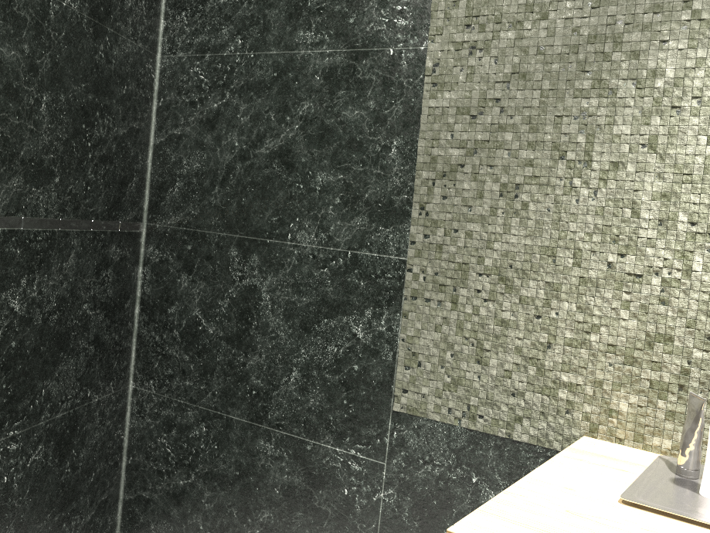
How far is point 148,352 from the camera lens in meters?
2.38

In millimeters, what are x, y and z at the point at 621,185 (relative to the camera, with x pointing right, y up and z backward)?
(589, 181, -1430)

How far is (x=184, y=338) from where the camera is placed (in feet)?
7.47

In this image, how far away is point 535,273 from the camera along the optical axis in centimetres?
155

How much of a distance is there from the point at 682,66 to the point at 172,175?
160 centimetres

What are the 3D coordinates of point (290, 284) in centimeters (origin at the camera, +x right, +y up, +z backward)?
(-18, -5, -201)

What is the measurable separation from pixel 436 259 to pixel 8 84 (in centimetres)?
107

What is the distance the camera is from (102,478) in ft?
7.63

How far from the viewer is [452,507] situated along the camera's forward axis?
1.68 meters

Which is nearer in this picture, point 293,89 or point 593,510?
point 593,510

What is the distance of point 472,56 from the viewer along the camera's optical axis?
5.45 feet

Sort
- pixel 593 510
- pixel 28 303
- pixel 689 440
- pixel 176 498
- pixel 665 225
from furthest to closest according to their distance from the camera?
pixel 176 498, pixel 28 303, pixel 665 225, pixel 689 440, pixel 593 510

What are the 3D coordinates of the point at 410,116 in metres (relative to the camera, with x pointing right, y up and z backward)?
(0.15, 0.39, -1.77)

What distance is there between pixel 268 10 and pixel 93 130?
604 millimetres

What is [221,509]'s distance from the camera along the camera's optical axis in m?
2.17

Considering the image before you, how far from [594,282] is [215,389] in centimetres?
125

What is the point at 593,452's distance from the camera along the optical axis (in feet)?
4.46

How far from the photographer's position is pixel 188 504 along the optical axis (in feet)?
7.41

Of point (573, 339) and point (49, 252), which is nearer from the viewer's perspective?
point (573, 339)

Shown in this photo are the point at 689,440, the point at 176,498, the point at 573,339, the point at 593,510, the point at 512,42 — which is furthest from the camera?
the point at 176,498

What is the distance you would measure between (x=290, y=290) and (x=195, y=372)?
47 centimetres

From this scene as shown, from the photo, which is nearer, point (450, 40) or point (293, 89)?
point (450, 40)

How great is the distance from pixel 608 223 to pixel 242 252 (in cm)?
113
